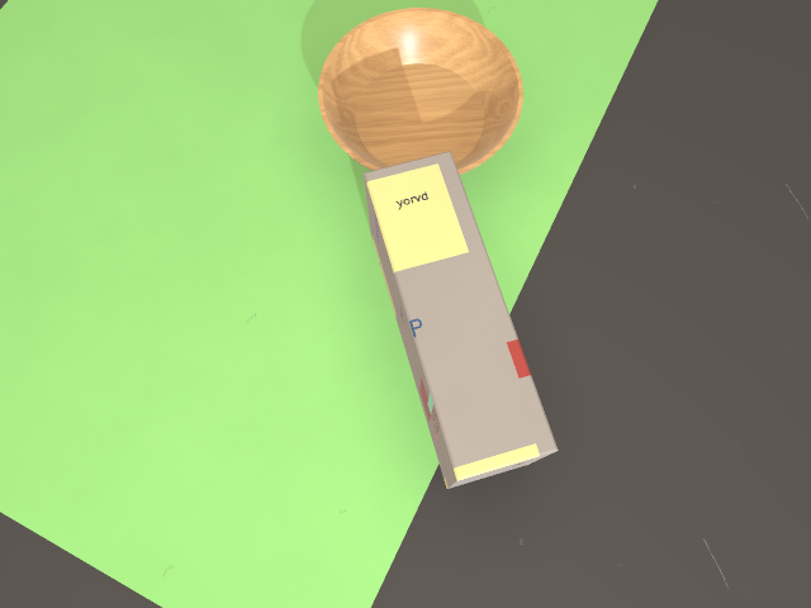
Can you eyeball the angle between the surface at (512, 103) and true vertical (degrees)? Approximately 27°.
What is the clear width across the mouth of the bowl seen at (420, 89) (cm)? Approximately 9.4 centimeters.
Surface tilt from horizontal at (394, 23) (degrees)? Approximately 65°.
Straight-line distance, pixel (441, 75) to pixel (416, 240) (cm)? Approximately 13.0 centimeters.
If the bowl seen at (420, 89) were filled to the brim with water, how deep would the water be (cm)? Approximately 2.2 centimeters.
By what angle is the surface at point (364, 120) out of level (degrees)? Approximately 0°.
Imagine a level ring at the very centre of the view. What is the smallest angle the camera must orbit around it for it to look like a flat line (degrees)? Approximately 71°.
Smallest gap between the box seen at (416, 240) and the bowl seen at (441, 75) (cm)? Approximately 0.5 centimeters.
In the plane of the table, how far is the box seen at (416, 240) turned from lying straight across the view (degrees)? Approximately 74°.
